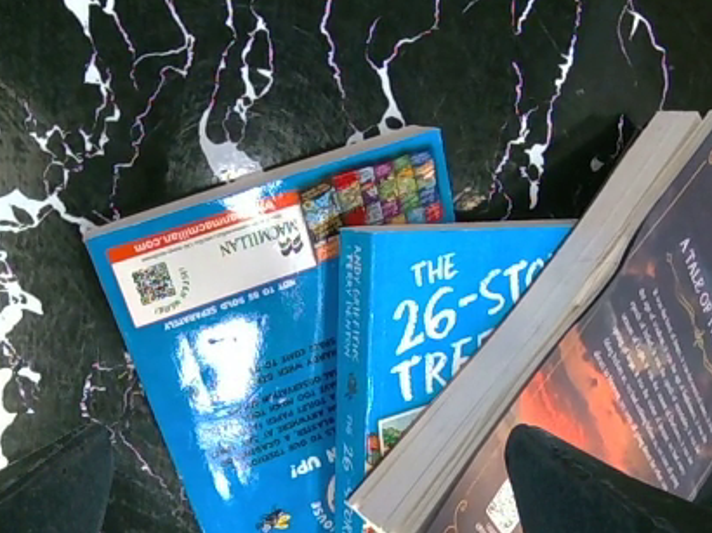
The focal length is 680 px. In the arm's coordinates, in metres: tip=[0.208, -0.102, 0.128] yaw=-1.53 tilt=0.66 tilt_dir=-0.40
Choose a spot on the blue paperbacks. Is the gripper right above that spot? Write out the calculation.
Blue paperbacks: pixel (235, 381)
Going straight down, the gripper lands at: (229, 332)
Gap right in the image ≈ 0.001 m
Gap up in the image ≈ -0.019 m
Image right, in the arm's axes = (cos(yaw), sin(yaw)) = (cos(-1.53), sin(-1.53)) = (0.041, -0.999)
Image up, in the arm's axes = (-sin(yaw), cos(yaw)) = (0.999, 0.041)
Move = gap right * image right + gap up * image up = 0.001 * (0.041, -0.999) + (-0.019) * (0.999, 0.041) = (-0.019, -0.002) m
New position = tip + move = (0.208, -0.102) + (-0.019, -0.002) = (0.189, -0.104) m
Distance to move = sqrt((-0.019)^2 + (-0.002)^2) = 0.019 m
Lined up (within 0.02 m)? 0.019 < 0.02, so yes
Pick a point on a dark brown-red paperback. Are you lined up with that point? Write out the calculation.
Dark brown-red paperback: pixel (634, 363)
Going straight down, the gripper lands at: (229, 332)
Gap right in the image ≈ 0.152 m
Gap up in the image ≈ -0.015 m
Image right, in the arm's axes = (cos(yaw), sin(yaw)) = (cos(-1.53), sin(-1.53)) = (0.041, -0.999)
Image up, in the arm's axes = (-sin(yaw), cos(yaw)) = (0.999, 0.041)
Move = gap right * image right + gap up * image up = 0.152 * (0.041, -0.999) + (-0.015) * (0.999, 0.041) = (-0.009, -0.152) m
New position = tip + move = (0.208, -0.102) + (-0.009, -0.152) = (0.199, -0.254) m
Distance to move = sqrt((-0.009)^2 + (-0.152)^2) = 0.152 m
Lined up (within 0.02 m)? 0.152 >= 0.02, so no
